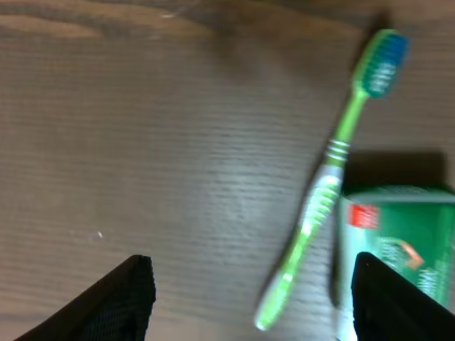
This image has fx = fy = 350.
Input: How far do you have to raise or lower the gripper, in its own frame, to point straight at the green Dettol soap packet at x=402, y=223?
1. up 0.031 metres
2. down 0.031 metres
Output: 2.
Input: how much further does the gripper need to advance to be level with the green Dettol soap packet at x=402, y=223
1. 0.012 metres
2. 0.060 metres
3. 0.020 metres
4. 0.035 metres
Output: 2.
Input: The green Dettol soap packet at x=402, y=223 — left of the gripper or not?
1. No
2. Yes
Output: 1.
